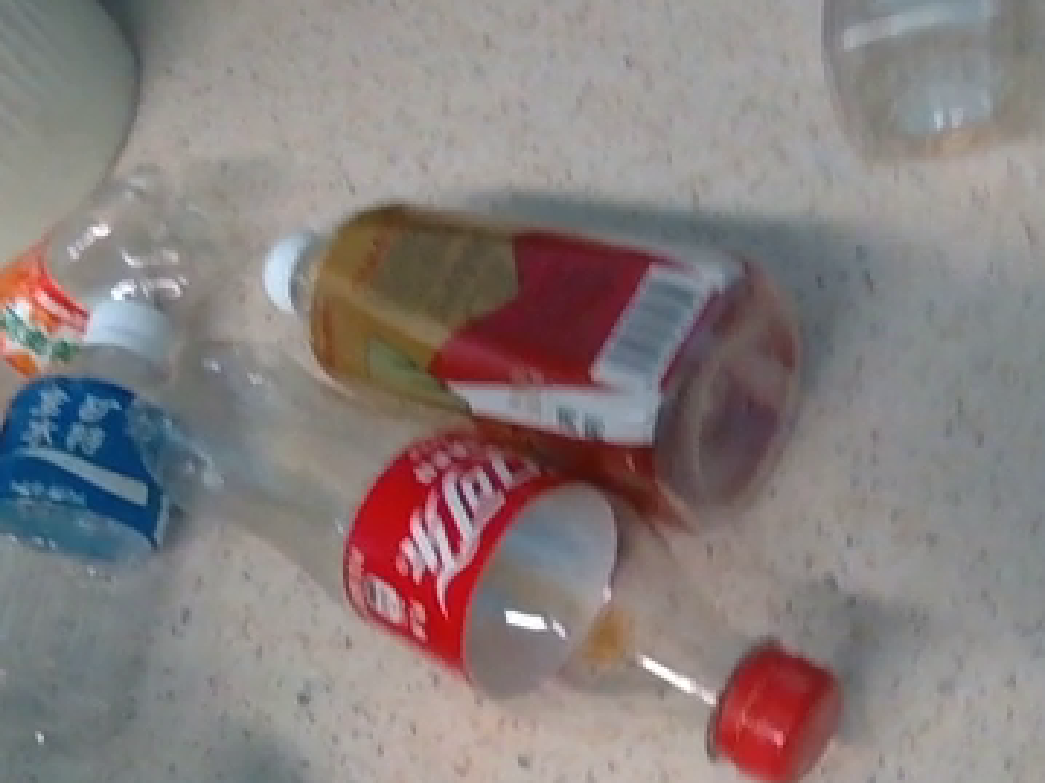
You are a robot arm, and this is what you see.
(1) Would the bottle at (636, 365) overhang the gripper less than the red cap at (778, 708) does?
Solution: no
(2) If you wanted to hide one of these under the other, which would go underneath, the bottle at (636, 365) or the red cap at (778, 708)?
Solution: the red cap
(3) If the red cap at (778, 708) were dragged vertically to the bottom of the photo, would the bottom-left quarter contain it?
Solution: no
